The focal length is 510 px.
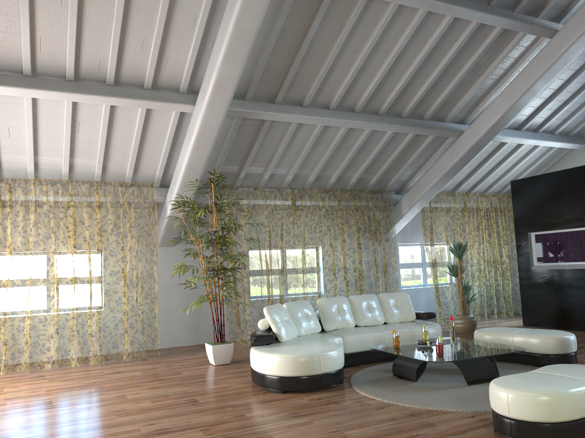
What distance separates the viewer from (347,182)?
911cm

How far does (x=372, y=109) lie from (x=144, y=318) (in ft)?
27.4

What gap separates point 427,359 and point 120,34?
4.57 meters

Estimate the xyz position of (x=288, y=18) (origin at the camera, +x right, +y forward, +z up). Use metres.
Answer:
(-0.04, 5.78, 2.29)

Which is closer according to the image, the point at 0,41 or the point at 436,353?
the point at 436,353

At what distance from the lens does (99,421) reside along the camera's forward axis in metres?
4.20

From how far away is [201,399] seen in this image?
4.78m

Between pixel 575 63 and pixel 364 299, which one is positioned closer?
pixel 364 299

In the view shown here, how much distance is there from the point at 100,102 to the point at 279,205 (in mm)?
8130

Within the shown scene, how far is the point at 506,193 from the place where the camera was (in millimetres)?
11035

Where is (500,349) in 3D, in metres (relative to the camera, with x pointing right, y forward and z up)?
(2.06, 5.00, -1.29)

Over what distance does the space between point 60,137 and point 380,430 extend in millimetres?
5297

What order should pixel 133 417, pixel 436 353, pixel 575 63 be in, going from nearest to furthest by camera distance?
pixel 133 417 → pixel 436 353 → pixel 575 63

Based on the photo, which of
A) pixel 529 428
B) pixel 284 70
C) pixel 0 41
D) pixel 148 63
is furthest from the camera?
pixel 284 70

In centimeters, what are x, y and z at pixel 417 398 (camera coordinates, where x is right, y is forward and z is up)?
(109, 441, -157)

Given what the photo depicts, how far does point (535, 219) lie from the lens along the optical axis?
8.75 meters

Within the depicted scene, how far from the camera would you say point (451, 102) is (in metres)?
7.82

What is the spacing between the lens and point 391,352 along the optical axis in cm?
512

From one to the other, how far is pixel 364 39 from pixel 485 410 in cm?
446

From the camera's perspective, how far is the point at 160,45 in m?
5.69

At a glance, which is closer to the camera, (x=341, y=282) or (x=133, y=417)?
(x=133, y=417)

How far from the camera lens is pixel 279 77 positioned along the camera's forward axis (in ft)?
21.4

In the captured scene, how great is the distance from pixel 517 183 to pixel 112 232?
9.93 m
